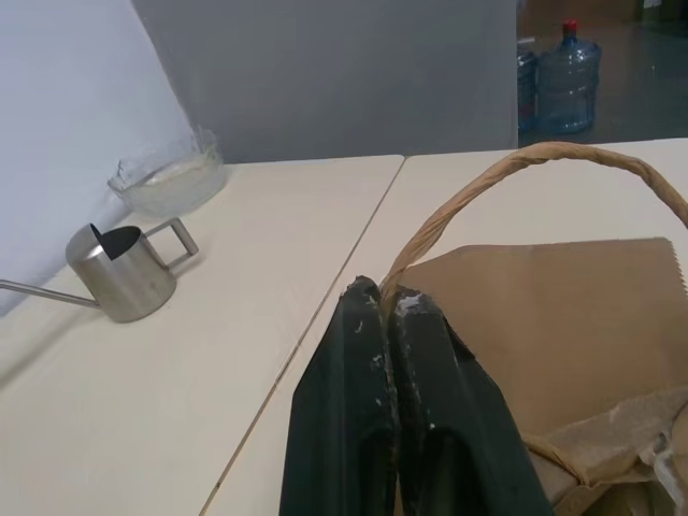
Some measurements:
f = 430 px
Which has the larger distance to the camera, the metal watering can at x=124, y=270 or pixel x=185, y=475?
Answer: the metal watering can at x=124, y=270
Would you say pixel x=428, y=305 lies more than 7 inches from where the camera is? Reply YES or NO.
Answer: NO
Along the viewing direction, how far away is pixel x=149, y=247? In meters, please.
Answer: 0.427 meters
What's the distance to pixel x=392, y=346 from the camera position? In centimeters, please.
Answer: 7.2 centimeters
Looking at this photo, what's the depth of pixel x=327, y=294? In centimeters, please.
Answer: 37.9 centimeters
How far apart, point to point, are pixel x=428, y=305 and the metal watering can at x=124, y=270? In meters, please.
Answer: 0.390 meters
